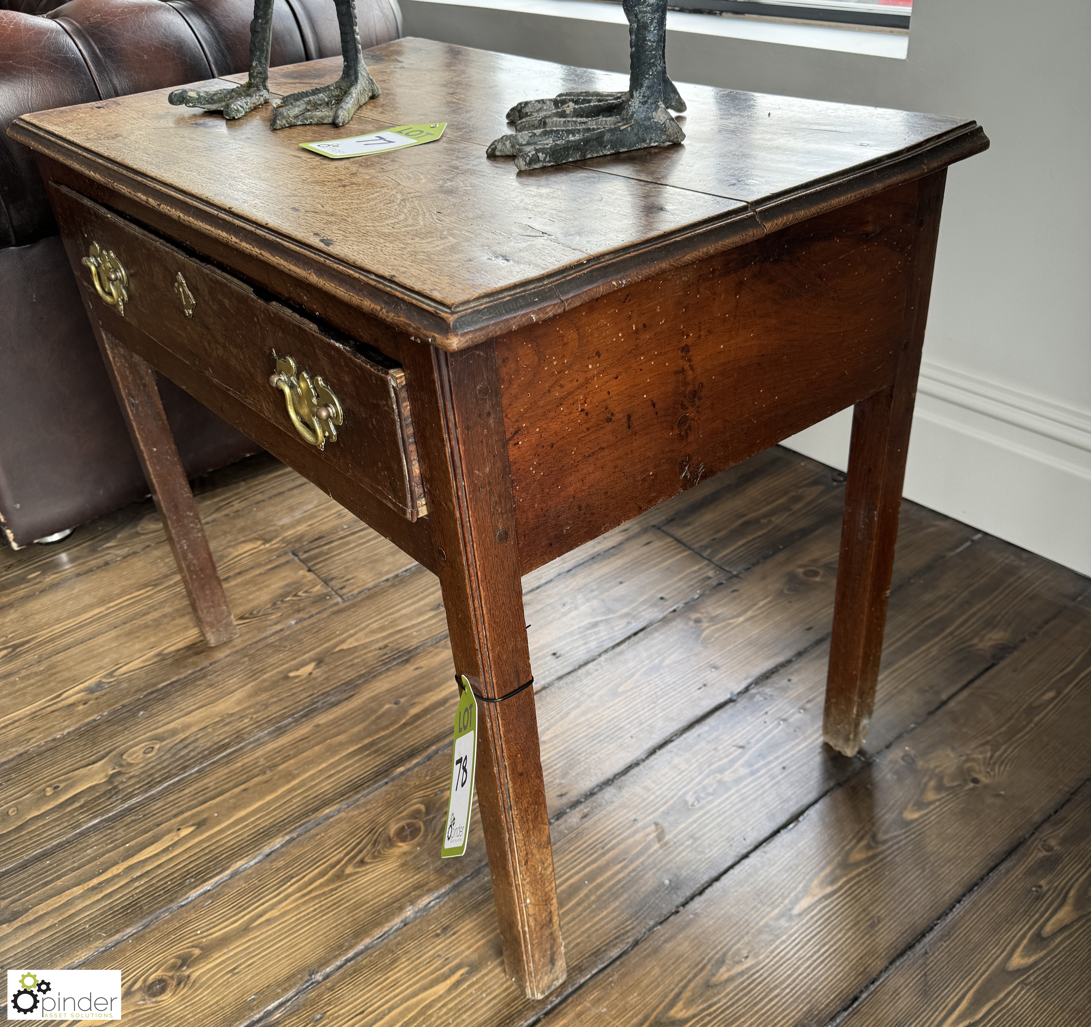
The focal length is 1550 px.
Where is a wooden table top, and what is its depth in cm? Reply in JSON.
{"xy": [481, 208], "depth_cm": 139.9}
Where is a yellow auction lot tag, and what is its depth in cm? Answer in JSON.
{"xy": [461, 774], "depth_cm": 148.3}
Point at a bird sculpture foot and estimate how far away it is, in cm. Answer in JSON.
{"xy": [586, 132], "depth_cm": 152.3}
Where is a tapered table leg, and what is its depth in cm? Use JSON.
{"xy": [492, 638], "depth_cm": 138.2}
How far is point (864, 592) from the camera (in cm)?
176.2
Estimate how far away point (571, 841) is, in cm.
181.1
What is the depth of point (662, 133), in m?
1.534
